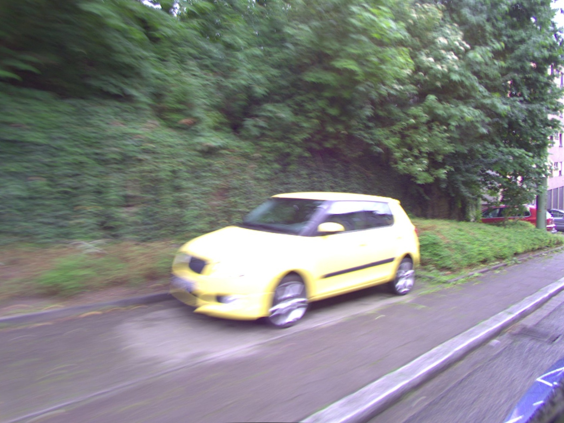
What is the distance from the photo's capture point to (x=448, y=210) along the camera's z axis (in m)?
13.5

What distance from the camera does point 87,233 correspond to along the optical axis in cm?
537

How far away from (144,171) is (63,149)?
124 centimetres

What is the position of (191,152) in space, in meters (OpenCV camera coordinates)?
(-1.65, -1.04, 6.31)

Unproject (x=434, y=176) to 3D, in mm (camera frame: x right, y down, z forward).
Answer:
(4153, -928, 9739)

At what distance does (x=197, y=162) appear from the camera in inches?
252

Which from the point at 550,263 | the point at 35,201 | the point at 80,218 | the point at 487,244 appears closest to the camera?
the point at 35,201

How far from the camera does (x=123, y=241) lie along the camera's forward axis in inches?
224

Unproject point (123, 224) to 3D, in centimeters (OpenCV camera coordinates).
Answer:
(-259, 21, 562)

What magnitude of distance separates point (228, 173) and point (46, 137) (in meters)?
3.15

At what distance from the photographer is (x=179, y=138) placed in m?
6.24

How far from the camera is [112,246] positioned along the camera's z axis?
548cm

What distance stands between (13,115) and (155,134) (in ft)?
6.57

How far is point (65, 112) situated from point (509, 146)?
40.6 ft

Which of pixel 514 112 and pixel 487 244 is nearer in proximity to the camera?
pixel 487 244

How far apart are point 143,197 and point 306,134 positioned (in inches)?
168

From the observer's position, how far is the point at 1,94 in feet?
14.8

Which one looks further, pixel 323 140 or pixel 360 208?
pixel 323 140

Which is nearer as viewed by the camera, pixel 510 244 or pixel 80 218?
pixel 80 218

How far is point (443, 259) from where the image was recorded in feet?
24.0

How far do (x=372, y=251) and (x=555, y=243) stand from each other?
33.1ft

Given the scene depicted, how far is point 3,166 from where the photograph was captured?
460 cm

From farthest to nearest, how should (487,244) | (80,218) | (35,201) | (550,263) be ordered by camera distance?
1. (550,263)
2. (487,244)
3. (80,218)
4. (35,201)
